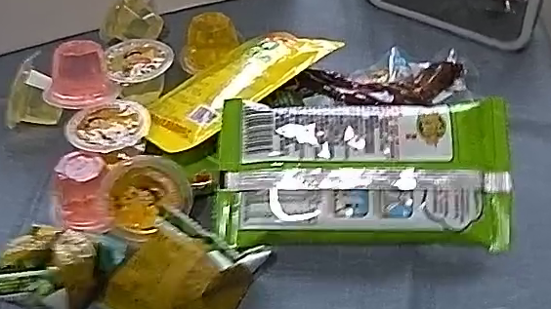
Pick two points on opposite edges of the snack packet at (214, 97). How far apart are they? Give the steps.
Actual size ≈ 11.3 cm
Edge pixels: (149, 140), (308, 38)
Size in pixels = √((308 − 149)² + (140 − 38)²) = 189 px
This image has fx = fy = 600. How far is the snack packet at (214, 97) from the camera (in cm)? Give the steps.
Distance from the camera = focal length × actual size / size in pixels = 600 × 11.3 / 189 = 35.9 cm
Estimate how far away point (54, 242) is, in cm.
27.5
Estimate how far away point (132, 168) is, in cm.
29.8
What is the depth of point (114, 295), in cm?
28.1
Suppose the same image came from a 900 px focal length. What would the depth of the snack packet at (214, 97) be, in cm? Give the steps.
Distance from the camera = focal length × actual size / size in pixels = 900 × 11.3 / 189 = 53.8 cm
